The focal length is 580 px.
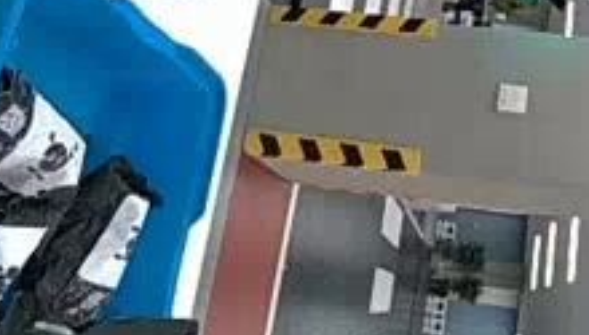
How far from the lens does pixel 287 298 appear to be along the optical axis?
3686 mm

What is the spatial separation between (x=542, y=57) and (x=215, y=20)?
2128 millimetres

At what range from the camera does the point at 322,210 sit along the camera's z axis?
13.815 ft

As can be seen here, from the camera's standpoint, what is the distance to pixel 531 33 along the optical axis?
244.9cm

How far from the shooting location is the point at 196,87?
493 millimetres

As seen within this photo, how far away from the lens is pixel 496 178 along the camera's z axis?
2357 millimetres

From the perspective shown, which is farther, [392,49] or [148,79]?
[392,49]

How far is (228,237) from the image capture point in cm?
272.3

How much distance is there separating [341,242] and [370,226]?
4.503ft

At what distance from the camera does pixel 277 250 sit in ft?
11.107

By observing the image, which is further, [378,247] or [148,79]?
[378,247]

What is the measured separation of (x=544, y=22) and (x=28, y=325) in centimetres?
948.9

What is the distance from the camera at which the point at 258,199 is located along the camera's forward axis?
118.40 inches

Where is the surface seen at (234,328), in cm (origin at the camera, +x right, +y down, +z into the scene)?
(-27.2, 77.2, 291.8)

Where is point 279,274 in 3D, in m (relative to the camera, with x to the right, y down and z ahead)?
(-0.069, 0.622, 3.475)

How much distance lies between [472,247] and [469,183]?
8992 millimetres

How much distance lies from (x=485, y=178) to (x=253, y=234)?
1204mm

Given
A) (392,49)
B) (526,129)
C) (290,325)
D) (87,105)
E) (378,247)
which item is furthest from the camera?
(378,247)

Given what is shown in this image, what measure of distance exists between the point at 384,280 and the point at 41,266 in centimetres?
743.7

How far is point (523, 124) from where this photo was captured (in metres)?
2.345

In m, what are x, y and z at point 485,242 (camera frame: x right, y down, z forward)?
(3.715, 1.471, 10.889)

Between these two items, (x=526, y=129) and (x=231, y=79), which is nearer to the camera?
(x=231, y=79)

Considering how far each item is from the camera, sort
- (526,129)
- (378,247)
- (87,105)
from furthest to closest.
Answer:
1. (378,247)
2. (526,129)
3. (87,105)
